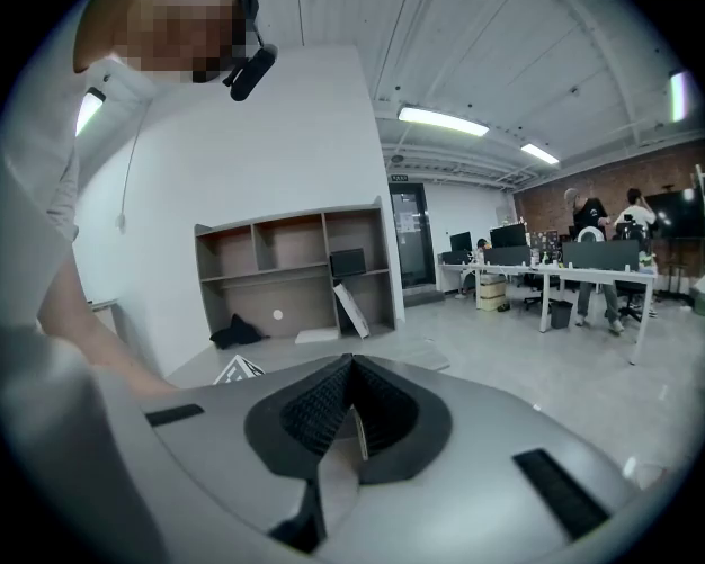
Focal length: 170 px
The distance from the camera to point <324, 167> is 30 in.
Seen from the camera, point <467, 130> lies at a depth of 50 in.
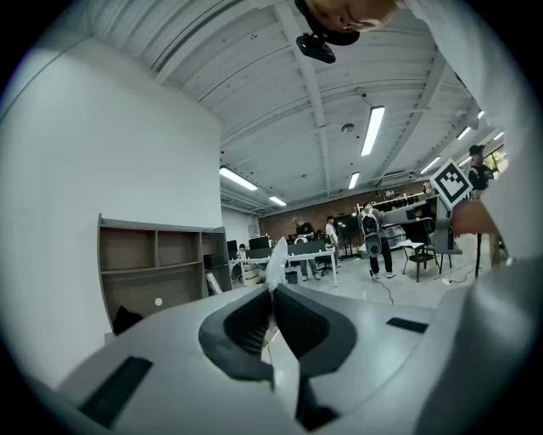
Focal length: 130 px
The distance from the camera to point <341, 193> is 189 in.
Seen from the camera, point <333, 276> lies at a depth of 116 in.
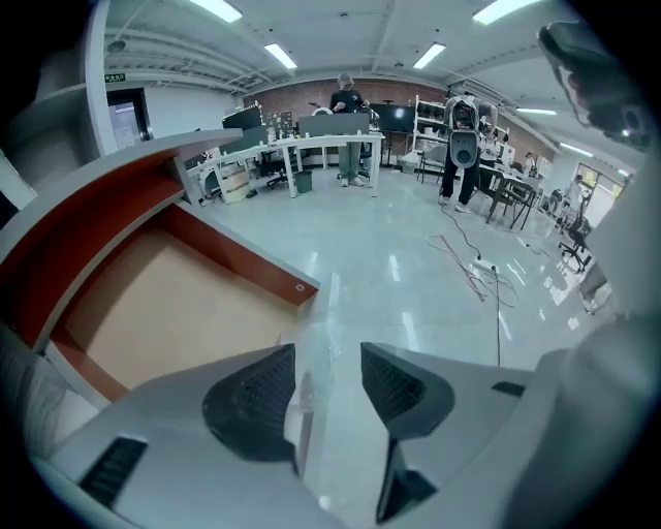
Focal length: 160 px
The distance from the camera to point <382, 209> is 66 in.
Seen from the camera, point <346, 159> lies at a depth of 87 in.
